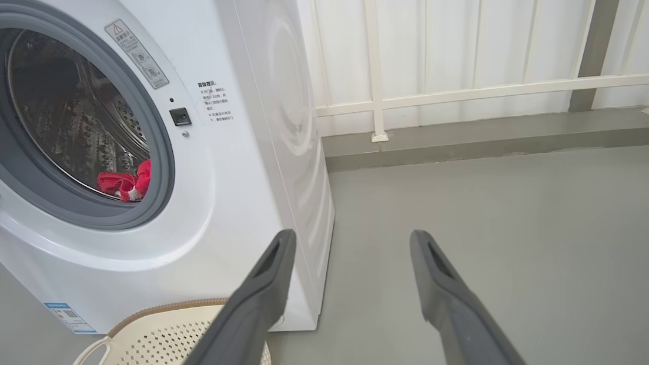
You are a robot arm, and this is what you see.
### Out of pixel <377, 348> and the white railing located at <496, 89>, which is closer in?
Pixel <377, 348>

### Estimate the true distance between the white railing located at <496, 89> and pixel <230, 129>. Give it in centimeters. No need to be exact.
108 cm

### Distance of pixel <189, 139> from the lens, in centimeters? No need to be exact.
40 cm

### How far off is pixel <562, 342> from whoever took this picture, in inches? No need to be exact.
18 in

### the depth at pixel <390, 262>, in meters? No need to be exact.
0.69 m

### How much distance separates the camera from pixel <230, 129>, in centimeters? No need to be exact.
36 cm

